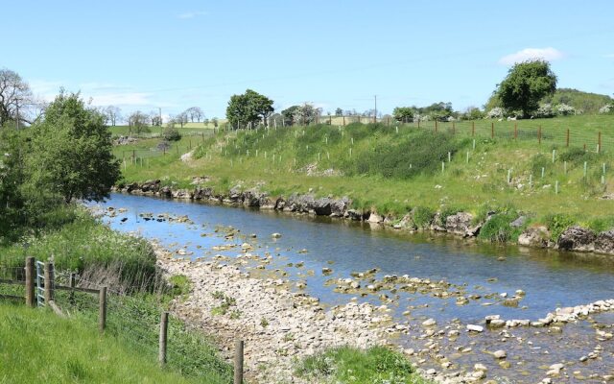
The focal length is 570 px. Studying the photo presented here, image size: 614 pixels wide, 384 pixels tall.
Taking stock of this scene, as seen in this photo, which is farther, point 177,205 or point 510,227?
point 177,205

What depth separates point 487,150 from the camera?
61719 millimetres

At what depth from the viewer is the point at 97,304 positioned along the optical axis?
20359mm

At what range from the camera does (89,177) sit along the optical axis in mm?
45156

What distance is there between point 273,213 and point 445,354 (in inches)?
1692

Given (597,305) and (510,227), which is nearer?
(597,305)

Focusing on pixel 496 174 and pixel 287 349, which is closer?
pixel 287 349

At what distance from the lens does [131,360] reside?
45.1 ft

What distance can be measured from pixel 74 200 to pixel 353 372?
35411 millimetres

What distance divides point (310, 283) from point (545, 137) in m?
43.3

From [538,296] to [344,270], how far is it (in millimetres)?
11169

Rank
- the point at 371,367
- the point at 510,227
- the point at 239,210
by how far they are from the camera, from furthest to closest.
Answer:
the point at 239,210 > the point at 510,227 > the point at 371,367

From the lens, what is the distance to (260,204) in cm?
6919

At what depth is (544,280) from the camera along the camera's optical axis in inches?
1218

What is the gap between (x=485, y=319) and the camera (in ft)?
79.5

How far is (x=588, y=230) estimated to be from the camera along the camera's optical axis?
127ft

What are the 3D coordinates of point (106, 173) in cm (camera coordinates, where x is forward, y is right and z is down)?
(4719, -1643, -154)

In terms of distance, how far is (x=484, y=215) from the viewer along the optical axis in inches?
1783

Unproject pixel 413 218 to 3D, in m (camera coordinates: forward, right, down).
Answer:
(49.88, 9.29, 2.29)

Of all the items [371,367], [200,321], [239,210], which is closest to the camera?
[371,367]

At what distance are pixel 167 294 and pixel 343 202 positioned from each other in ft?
106

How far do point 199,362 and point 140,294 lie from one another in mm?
9664

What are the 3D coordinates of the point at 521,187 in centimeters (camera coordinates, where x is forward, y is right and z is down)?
(5234, 1954, -39)
